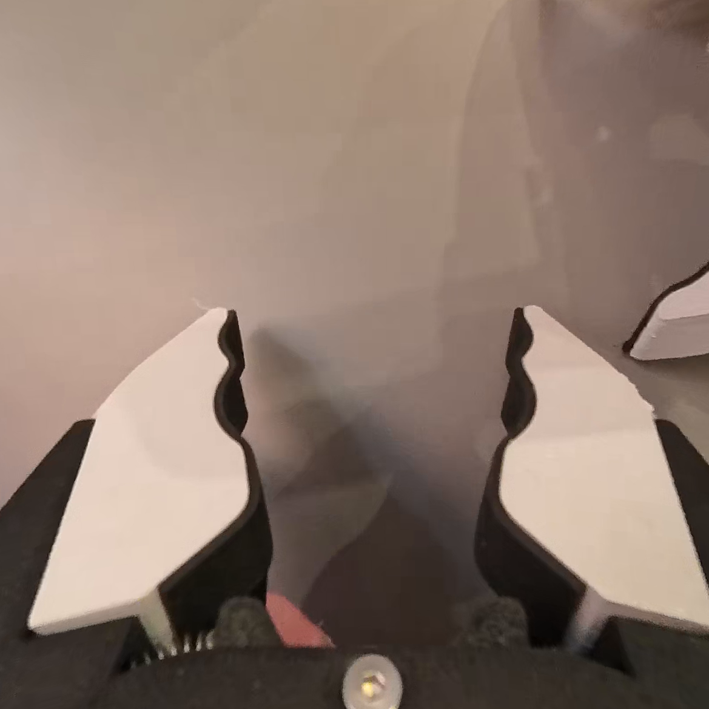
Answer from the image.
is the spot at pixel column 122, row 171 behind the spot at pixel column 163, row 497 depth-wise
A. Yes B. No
A. Yes
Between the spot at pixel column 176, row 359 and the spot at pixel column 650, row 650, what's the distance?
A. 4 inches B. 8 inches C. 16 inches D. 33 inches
A. 4 inches
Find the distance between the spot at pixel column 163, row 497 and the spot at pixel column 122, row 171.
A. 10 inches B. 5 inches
B. 5 inches
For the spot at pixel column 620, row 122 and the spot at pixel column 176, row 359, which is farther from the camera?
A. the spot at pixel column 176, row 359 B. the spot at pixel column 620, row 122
B. the spot at pixel column 620, row 122
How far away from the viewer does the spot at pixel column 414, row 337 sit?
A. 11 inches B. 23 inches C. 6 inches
C. 6 inches
